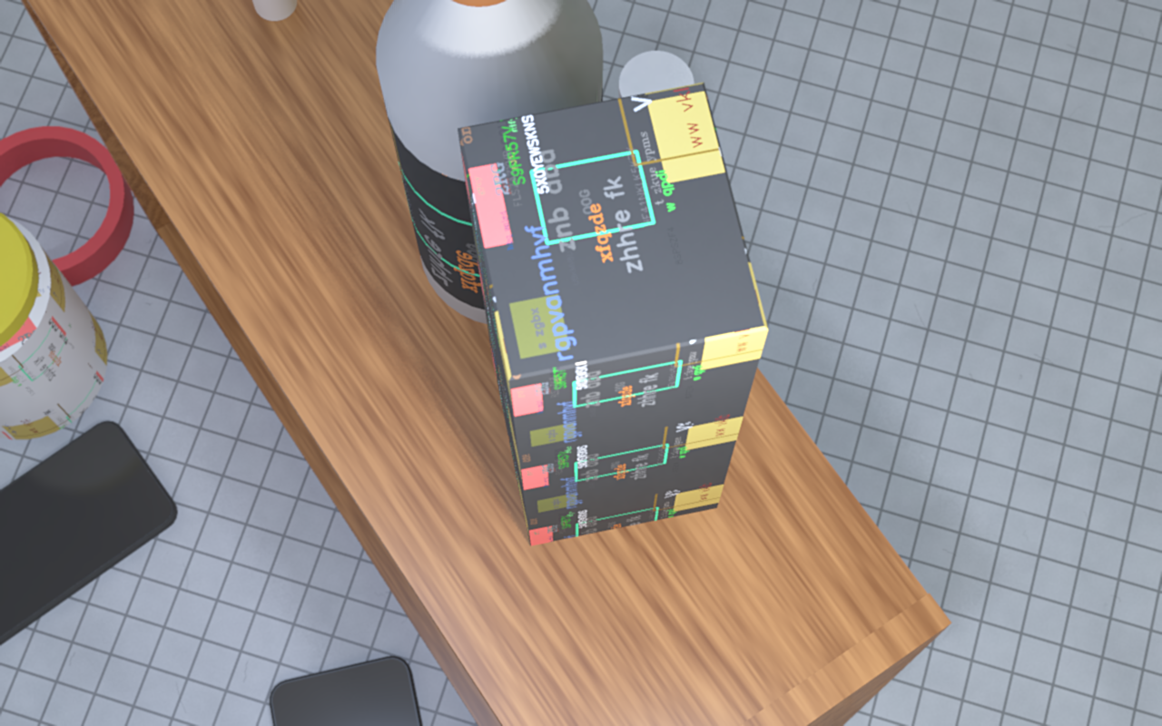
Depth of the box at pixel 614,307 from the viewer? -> approx. 45.9 centimetres
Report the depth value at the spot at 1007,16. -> approx. 105.2 centimetres
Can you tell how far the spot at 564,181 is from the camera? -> approx. 47.1 centimetres
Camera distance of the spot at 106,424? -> approx. 96.1 centimetres
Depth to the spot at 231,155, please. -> approx. 68.2 centimetres
